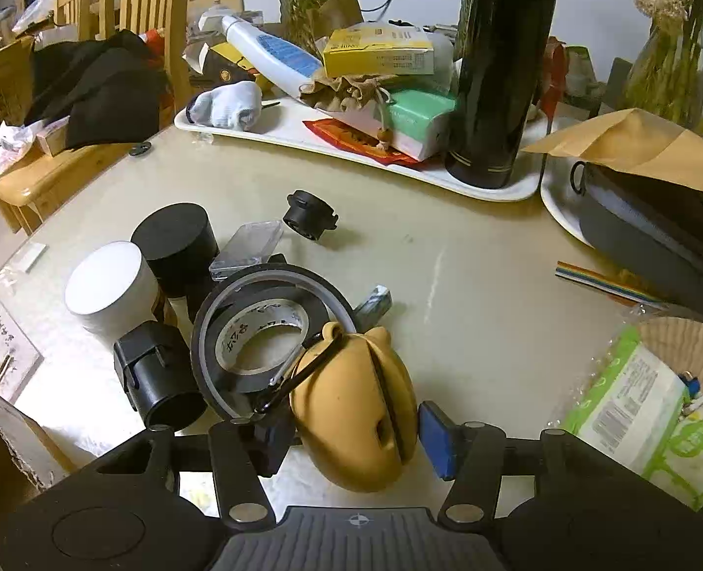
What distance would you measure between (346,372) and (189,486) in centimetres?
10.9

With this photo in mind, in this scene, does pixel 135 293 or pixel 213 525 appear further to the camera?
pixel 135 293

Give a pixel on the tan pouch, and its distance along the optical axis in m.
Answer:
[357,411], 0.125 m

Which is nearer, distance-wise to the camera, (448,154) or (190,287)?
(190,287)

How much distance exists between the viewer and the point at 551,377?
19.4cm

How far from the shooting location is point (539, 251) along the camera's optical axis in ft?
0.861

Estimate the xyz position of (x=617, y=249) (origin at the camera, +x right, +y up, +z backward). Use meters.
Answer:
(0.186, 0.030, -0.211)

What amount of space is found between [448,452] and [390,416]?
35mm

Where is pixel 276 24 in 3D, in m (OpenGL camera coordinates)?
(-0.228, 0.799, -0.899)

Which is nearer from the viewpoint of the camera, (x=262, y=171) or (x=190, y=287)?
(x=190, y=287)

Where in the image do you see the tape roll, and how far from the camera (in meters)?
(264, 337), 0.214 meters

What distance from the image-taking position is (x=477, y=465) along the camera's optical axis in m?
0.069

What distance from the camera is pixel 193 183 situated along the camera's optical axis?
1.073 feet

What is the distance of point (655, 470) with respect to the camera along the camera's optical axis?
0.116 m

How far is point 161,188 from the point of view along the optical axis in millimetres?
326

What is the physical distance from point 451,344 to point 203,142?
0.350 metres

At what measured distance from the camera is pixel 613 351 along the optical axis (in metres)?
0.174

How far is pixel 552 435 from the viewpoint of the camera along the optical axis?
0.261 ft

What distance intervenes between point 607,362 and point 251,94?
41.4 centimetres
